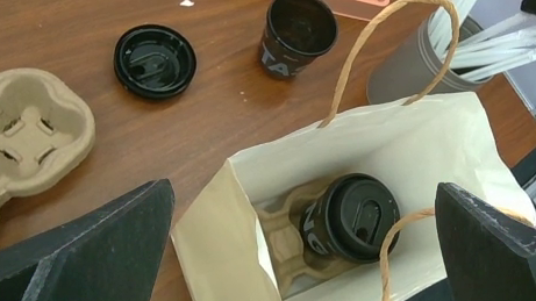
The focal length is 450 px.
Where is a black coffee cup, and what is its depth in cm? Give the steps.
Position in the image: (300, 33)
Edges: (265, 29), (333, 44)
Size in the image = sqrt((333 - 265)**2 + (44 - 29)**2) = 70 px
Actual size ~ 8.6 cm
Depth = focal length * actual size / size in the image = 450 * 8.6 / 70 = 55.3 cm
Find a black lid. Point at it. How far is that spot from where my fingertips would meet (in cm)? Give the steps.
Where the fingertips would meet: at (302, 190), depth ~ 14.8 cm
Black lid: at (152, 59), depth ~ 53.0 cm
Forward = object depth - fingertip depth = 53.0 - 14.8 = 38.2 cm
Right of the fingertips ~ -19.6 cm
Down from the fingertips ~ -8.9 cm
Straight-line distance = sqrt(forward**2 + right**2 + down**2) = sqrt(38.2**2 + (-19.6)**2 + (-8.9)**2) = 43.8 cm
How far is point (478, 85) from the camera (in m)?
0.547
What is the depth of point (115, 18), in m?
0.551
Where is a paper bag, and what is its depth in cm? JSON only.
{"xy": [429, 141], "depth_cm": 40.8}
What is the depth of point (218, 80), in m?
0.575
